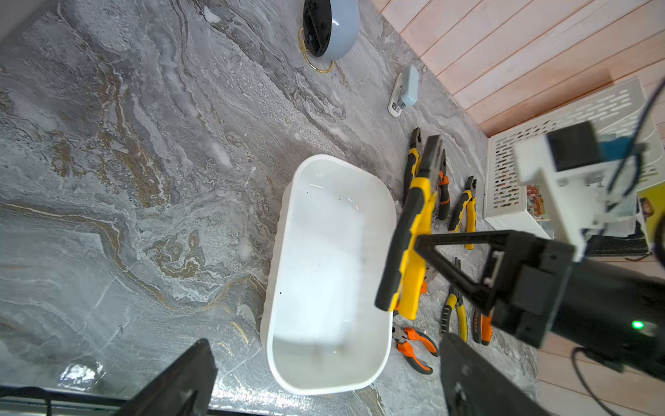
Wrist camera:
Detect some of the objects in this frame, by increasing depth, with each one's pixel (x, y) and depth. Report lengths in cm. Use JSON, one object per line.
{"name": "white plastic tray", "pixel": [322, 330], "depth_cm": 31.0}
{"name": "orange black pliers", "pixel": [402, 337], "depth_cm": 36.5}
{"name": "light blue stapler", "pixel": [404, 94], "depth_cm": 42.8}

